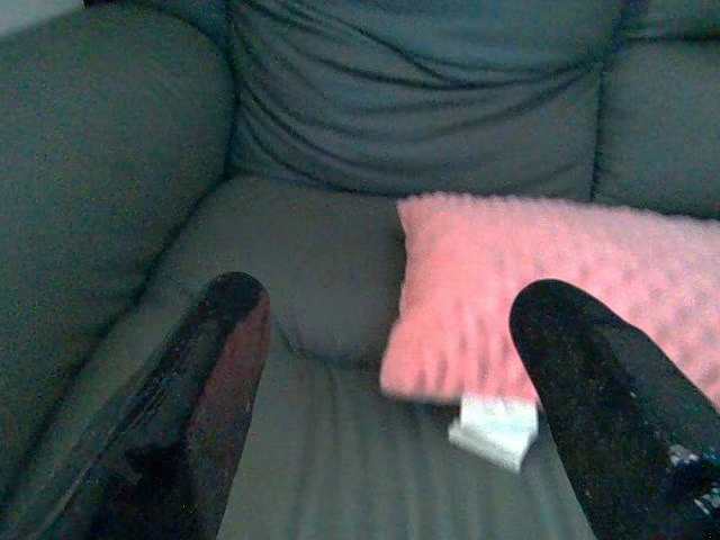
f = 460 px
- the surface at column 485, row 140 vs the surface at column 55, row 413 nearer: the surface at column 55, row 413
- line length the surface at column 326, row 434 to the white tag at column 492, row 428: 11 centimetres
- true distance the surface at column 53, row 453 to the surface at column 162, row 108: 31 centimetres
- farther from viewpoint the surface at column 162, row 108 vs the surface at column 326, row 434: the surface at column 162, row 108
- the surface at column 137, row 104 or the surface at column 332, row 512 farther away: the surface at column 137, row 104
- the white tag at column 492, row 428 camera depth: 29 centimetres
- depth to the surface at column 53, row 453: 25 centimetres
- spatial distance the surface at column 485, row 140 to the surface at column 332, row 512: 46 centimetres
